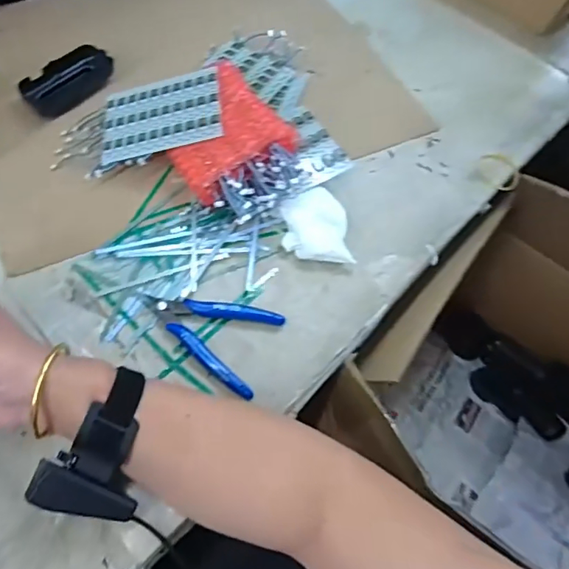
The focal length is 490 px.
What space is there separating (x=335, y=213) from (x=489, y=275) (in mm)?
601

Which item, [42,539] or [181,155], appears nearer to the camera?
[42,539]

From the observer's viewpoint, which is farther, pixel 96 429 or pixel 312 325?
pixel 312 325

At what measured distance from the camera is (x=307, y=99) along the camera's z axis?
23.30 inches

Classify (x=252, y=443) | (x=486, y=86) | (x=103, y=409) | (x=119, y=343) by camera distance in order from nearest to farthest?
(x=103, y=409)
(x=252, y=443)
(x=119, y=343)
(x=486, y=86)

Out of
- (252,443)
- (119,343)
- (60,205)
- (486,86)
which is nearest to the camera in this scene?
(252,443)

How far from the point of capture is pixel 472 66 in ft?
2.227

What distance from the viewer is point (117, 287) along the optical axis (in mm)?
433

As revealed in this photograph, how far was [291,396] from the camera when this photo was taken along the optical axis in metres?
0.435

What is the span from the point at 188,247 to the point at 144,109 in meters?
0.159

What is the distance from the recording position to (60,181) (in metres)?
0.463

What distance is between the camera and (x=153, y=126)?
0.474 metres

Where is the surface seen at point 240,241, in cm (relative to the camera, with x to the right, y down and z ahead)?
(-4.5, -4.3, 48.0)

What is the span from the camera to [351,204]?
20.74 inches

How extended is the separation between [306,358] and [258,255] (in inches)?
4.21

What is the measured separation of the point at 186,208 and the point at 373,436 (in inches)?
10.67

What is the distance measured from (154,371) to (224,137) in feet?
0.741

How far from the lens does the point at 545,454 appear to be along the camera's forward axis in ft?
3.002

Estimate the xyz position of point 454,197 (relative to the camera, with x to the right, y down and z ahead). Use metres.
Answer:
(0.179, -0.097, 0.564)

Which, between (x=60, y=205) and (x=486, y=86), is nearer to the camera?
(x=60, y=205)

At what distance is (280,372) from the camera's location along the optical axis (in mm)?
440

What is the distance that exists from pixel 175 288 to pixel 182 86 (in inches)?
8.63

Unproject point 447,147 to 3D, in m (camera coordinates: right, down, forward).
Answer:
(0.183, -0.161, 0.597)
